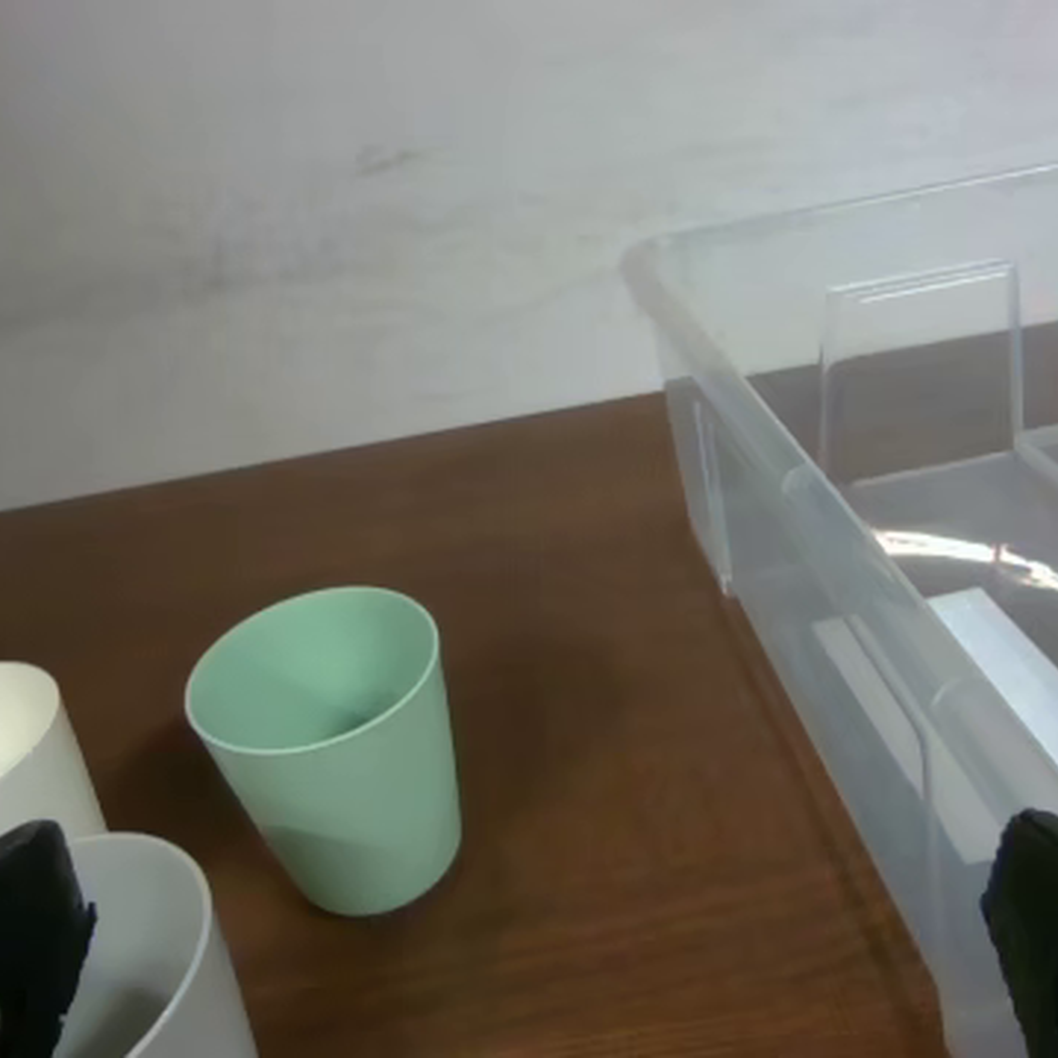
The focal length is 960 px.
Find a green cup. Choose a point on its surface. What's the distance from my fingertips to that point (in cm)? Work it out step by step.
Where the fingertips would meet: at (538, 870), depth ≈ 9.5 cm
Green cup: at (318, 686), depth ≈ 33.0 cm
Forward = object depth - fingertip depth = 33.0 - 9.5 = 23.5 cm
Right of the fingertips ≈ -7.8 cm
Down from the fingertips ≈ 1.9 cm
Distance = sqrt(forward^2 + right^2 + down^2) = sqrt(23.5^2 + (-7.8)^2 + 1.9^2) = 24.8 cm
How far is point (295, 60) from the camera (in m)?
0.528
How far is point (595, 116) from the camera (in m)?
0.553
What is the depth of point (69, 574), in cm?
54.7
